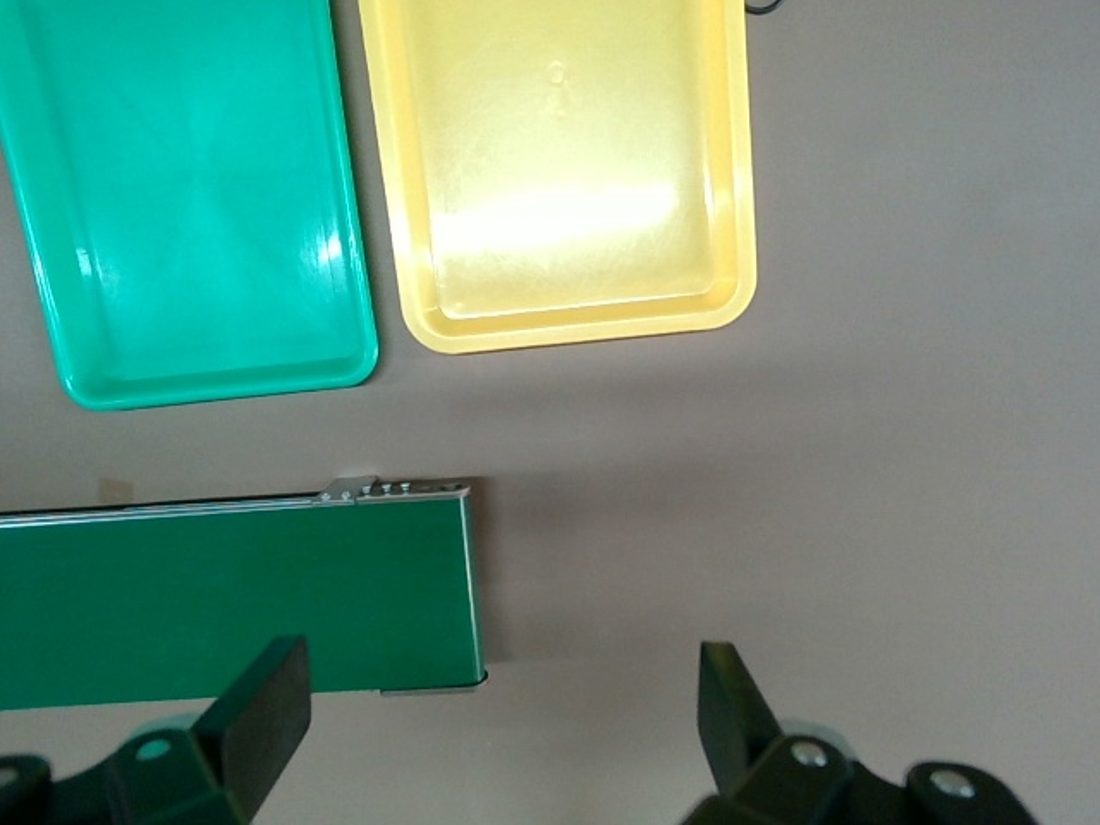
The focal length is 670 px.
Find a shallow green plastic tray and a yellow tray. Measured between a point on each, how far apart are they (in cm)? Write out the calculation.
Shallow green plastic tray: pixel (174, 136), depth: about 50.3 cm
Yellow tray: pixel (562, 138), depth: about 49.9 cm
Difference across the image: about 29.6 cm
Depth difference = 50.3 - 49.9 = 0.4 cm
Distance = sqrt(difference across the image^2 + depth difference^2) = sqrt(29.6^2 + 0.4^2) = 29.6 cm
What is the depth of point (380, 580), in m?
0.495
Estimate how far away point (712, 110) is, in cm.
48.9
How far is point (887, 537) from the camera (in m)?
0.554
